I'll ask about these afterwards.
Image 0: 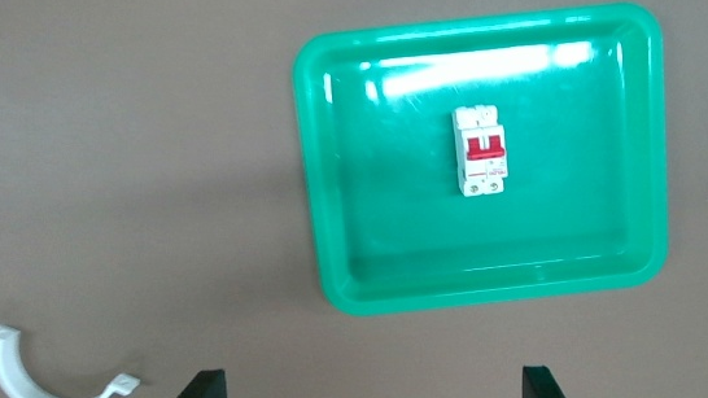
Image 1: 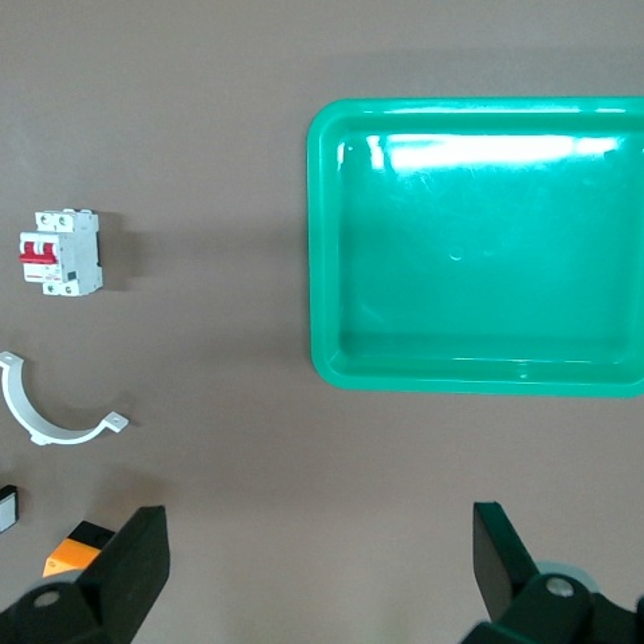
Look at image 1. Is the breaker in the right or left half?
left

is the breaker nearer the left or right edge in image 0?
right

